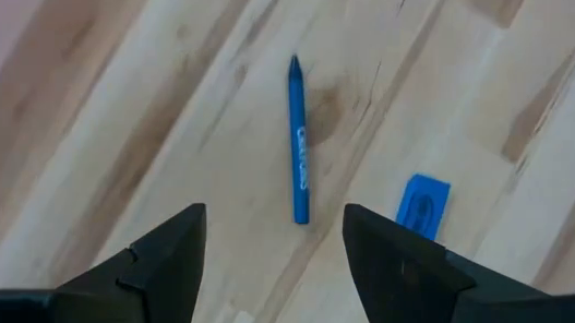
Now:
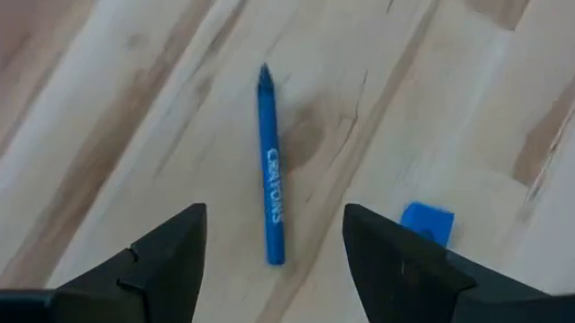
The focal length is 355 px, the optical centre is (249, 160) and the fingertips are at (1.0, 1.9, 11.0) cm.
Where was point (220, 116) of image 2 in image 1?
[256, 97]
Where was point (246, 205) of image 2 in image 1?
[277, 173]
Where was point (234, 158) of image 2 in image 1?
[267, 134]
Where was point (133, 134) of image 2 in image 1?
[181, 112]
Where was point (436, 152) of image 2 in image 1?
[437, 131]
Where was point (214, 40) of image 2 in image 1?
[251, 32]
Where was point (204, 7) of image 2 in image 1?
[243, 2]
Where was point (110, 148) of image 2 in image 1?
[162, 123]
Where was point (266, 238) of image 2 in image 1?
[294, 202]
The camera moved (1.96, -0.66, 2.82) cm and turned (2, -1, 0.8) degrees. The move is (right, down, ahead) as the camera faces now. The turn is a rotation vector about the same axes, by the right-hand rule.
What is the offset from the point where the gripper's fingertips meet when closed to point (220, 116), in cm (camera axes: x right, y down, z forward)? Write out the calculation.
In image 1: (256, 97)
Lens distortion: small
Without the rotation = (256, 97) rotated by (-2, 1, -0.8) degrees = (261, 110)
Disparity in x = 261 - 220 = 41 px
Pixels from centre = 261 - 249 = 12 px
Depth = (focal length * move right - pixels from centre * move ahead) / disparity = (355 * 1.96 - 12 * 2.82) / 41 = (695.8 - 33.84) / 41 = 661.96 / 41 = 16.1 cm
Right of the camera = (x - centre x) * depth / focal length = (220 - 249) * 16.1 / 355 = -1.3 cm
Down from the camera = (y - centre y) * depth / focal length = (116 - 160) * 16.1 / 355 = -2.0 cm
From the fingertips = (right, down, depth) - fingertips = (-1.3, -2.0, 16.1) - (1.0, 1.9, 11.0) = (-2.3, -3.9, 5.1) cm
If I closed now, would that point be between the fingertips? no
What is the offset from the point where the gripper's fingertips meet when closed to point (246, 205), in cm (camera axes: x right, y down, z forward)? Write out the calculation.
In image 1: (277, 173)
Lens distortion: small
Without the rotation = (277, 173) rotated by (-2, 1, -0.8) degrees = (284, 185)
Disparity in x = 284 - 246 = 38 px
Pixels from centre = 284 - 249 = 35 px
Depth = (focal length * move right - pixels from centre * move ahead) / disparity = (355 * 1.96 - 35 * 2.82) / 38 = (695.8 - 98.7) / 38 = 597.1 / 38 = 15.7 cm
Right of the camera = (x - centre x) * depth / focal length = (246 - 249) * 15.7 / 355 = -0.1 cm
Down from the camera = (y - centre y) * depth / focal length = (205 - 160) * 15.7 / 355 = 2.0 cm
From the fingertips = (right, down, depth) - fingertips = (-0.1, 2.0, 15.7) - (1.0, 1.9, 11.0) = (-1.1, 0.1, 4.7) cm
If I closed now, would that point be between the fingertips? no
